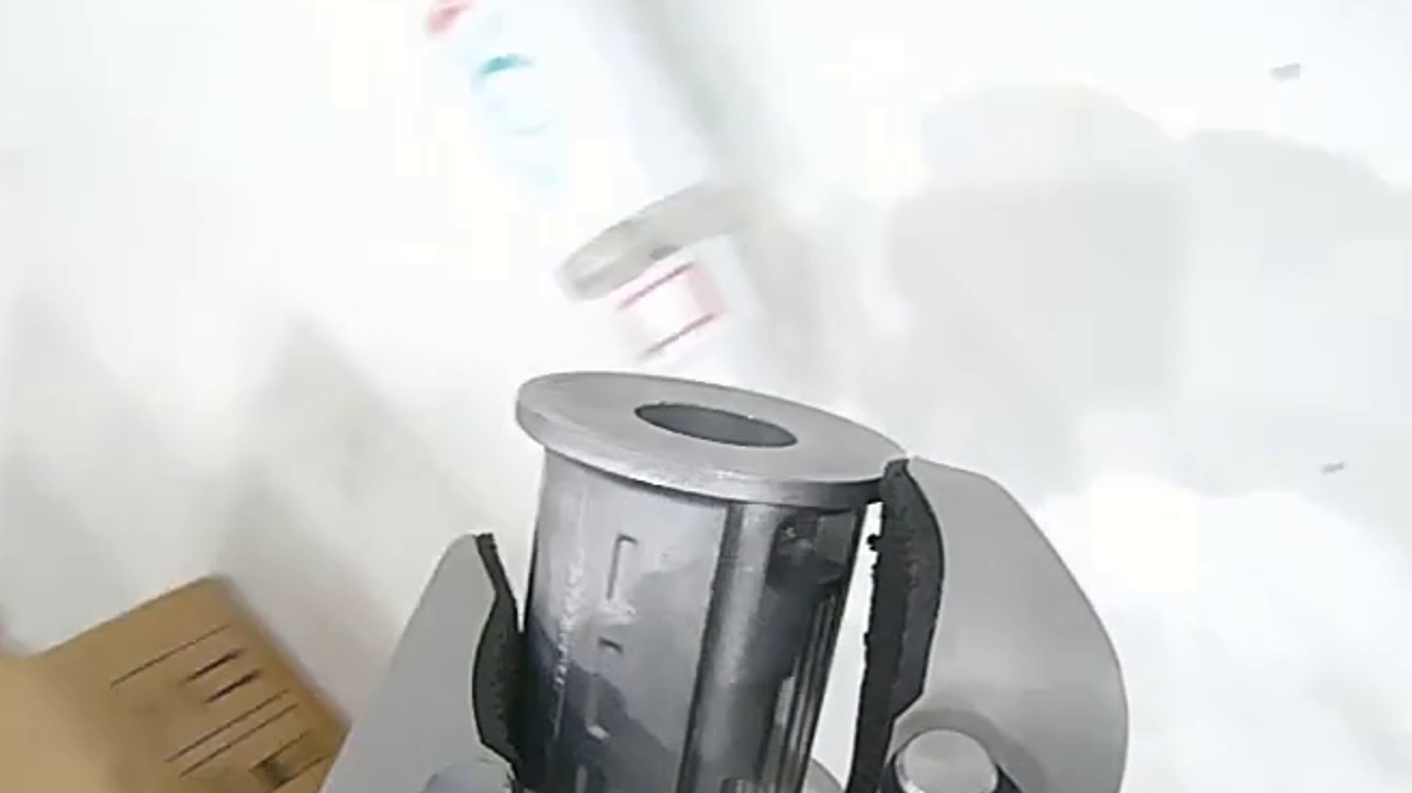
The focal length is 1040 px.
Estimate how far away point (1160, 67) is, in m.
0.163
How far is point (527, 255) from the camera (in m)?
0.247
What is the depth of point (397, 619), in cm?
33.7
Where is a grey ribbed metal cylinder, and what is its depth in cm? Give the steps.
Position in the image: (693, 511)
Opposite edges: (524, 665), (828, 665)
Size in pixels = 828 - 524 = 304 px
Real size ≈ 3.3 cm
Depth = focal length × real size / size in pixels = 1040 × 3.3 / 304 = 11.3 cm
